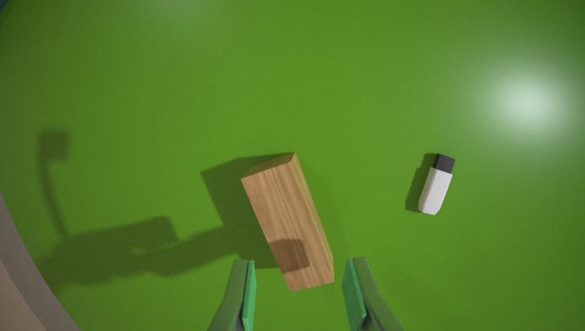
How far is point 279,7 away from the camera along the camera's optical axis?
0.548 ft

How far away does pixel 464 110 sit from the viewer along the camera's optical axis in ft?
0.558

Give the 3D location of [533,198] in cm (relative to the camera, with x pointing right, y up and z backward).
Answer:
(23.4, -3.0, -17.7)

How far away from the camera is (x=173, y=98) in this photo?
189 mm

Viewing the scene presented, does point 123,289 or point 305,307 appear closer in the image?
point 305,307

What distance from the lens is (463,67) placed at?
16.3 centimetres

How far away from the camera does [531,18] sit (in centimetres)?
14.1

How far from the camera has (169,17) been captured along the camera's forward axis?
17.4cm

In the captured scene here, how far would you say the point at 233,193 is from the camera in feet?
0.664

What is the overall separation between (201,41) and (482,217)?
27.7 centimetres

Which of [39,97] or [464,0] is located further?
[39,97]

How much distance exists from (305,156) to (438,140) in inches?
4.07

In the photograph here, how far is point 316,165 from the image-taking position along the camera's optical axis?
19.1 cm

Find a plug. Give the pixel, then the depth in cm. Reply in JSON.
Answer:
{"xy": [436, 185], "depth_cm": 17.4}

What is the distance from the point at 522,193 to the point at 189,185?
0.303 meters

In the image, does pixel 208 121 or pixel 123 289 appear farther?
pixel 123 289

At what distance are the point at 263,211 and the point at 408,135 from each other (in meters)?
0.117

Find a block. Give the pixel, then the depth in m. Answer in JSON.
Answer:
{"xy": [290, 222], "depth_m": 0.165}

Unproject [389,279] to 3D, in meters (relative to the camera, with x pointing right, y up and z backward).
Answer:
(0.088, -0.101, -0.207)
